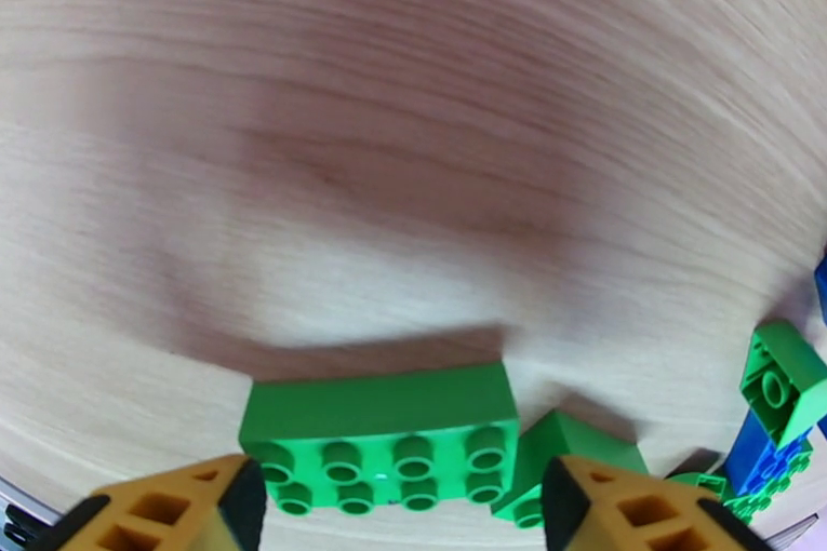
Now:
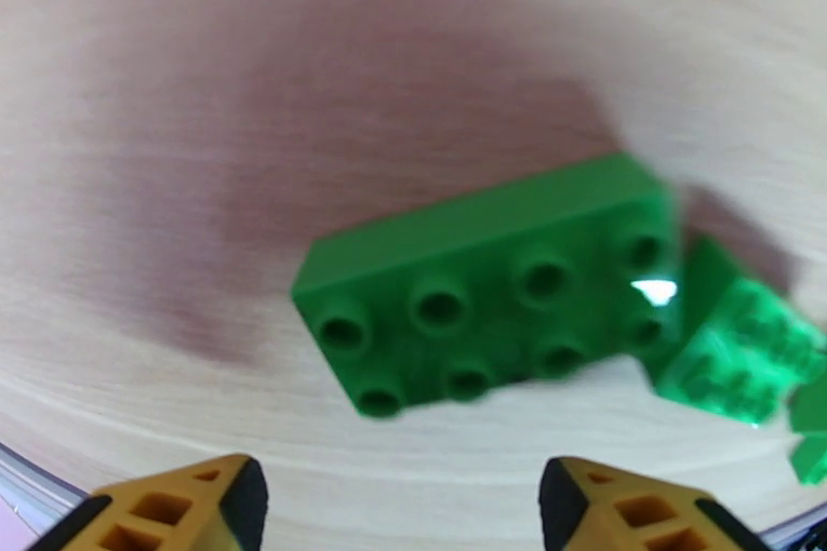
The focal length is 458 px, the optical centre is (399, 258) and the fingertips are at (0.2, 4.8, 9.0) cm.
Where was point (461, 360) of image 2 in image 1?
[353, 497]
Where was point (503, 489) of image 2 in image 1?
[377, 543]
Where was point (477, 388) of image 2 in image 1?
[359, 509]
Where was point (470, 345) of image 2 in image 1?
[360, 489]
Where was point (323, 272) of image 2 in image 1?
[261, 426]
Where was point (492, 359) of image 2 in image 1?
[375, 499]
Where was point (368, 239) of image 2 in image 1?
[294, 400]
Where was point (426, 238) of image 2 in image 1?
[335, 417]
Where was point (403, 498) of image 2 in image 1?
[298, 540]
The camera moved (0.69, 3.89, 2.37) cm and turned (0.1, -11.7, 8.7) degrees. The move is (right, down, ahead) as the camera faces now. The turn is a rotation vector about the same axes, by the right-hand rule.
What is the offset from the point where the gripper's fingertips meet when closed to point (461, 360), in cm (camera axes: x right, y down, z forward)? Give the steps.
Same point in image 1: (353, 497)
Lens distortion: too large to triangulate
Estimated depth ≈ 7.3 cm
Right of the camera = (x − centre x) × depth ÷ focal length = (461 − 399) × 7.3 ÷ 458 = 1.0 cm
Down from the camera = (y − centre y) × depth ÷ focal length = (360 − 258) × 7.3 ÷ 458 = 1.6 cm
From the fingertips = (right, down, depth) − fingertips = (1.0, 1.6, 7.3) − (0.2, 4.8, 9.0) = (0.8, -3.2, -1.7) cm
Is that point where the fingertips would close? no
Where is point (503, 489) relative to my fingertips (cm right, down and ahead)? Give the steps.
Same point in image 1: (377, 543)
Lens distortion: too large to triangulate
Estimated depth ≈ 12.8 cm
Right of the camera ≈ 3.3 cm
Down from the camera ≈ 7.4 cm
From the fingertips = (right, down, depth) − fingertips = (3.3, 7.4, 12.8) − (0.2, 4.8, 9.0) = (3.1, 2.6, 3.8) cm
Is that point where the fingertips would close? no
